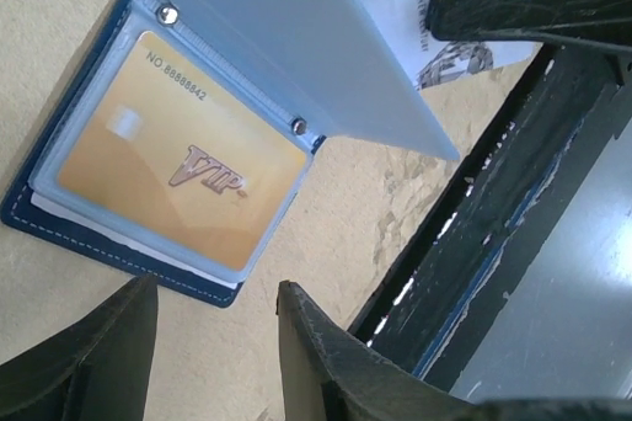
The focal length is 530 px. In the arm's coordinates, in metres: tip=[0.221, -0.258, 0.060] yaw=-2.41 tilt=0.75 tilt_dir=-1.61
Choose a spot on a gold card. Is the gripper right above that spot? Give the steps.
Gold card: pixel (180, 161)
Spot straight below the gripper: (150, 238)
Error right in the image ≈ 0.010 m
Error up in the image ≈ 0.026 m
Image right, in the arm's axes = (cos(yaw), sin(yaw)) = (cos(-2.41), sin(-2.41)) = (-0.744, -0.668)
Image up, in the arm's axes = (-sin(yaw), cos(yaw)) = (0.668, -0.744)
Move = error right × image right + error up × image up = 0.010 × (-0.744, -0.668) + 0.026 × (0.668, -0.744) = (0.010, -0.026) m
Goal = tip + move = (0.221, -0.258) + (0.010, -0.026) = (0.231, -0.284) m
Distance to move = √(0.010² + (-0.026)²) = 0.028 m
Lined up (within 0.02 m)? 0.028 ≥ 0.02, so no
